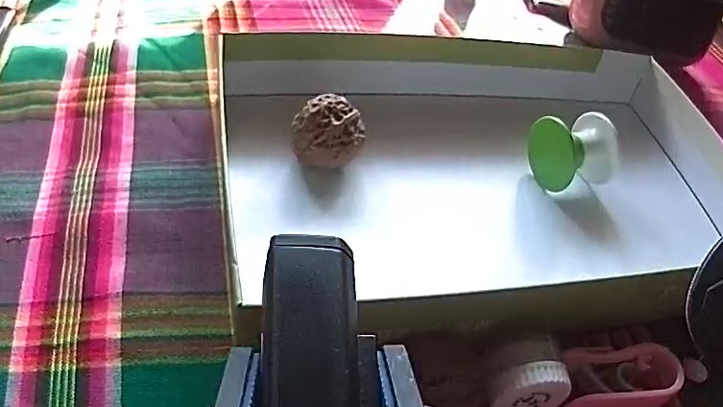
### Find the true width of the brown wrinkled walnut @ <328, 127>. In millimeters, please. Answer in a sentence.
The physical width of the brown wrinkled walnut @ <328, 127> comes out to 30 mm.

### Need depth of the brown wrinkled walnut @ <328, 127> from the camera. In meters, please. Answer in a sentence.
Relative to the camera, the brown wrinkled walnut @ <328, 127> sits at a depth of 0.229 m.

